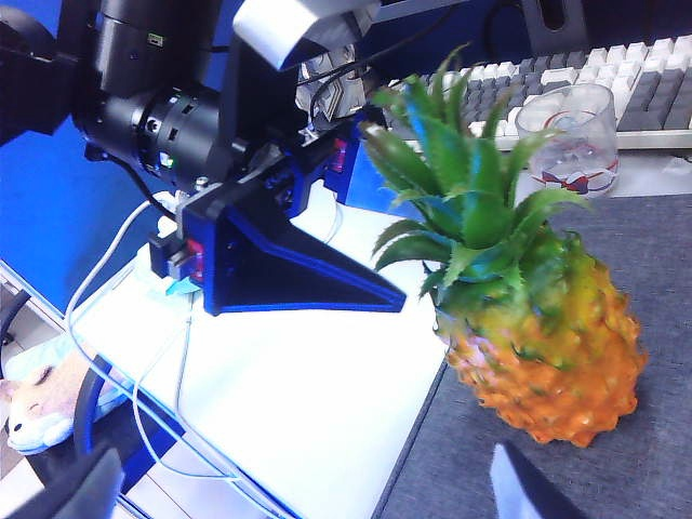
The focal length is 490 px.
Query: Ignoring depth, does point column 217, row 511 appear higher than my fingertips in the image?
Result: no
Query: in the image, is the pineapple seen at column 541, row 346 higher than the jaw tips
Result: yes
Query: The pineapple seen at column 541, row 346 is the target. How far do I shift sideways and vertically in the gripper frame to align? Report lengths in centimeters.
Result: 9.1 cm right, 6.8 cm down
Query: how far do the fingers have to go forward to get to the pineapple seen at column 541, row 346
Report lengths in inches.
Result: ~4.2 in
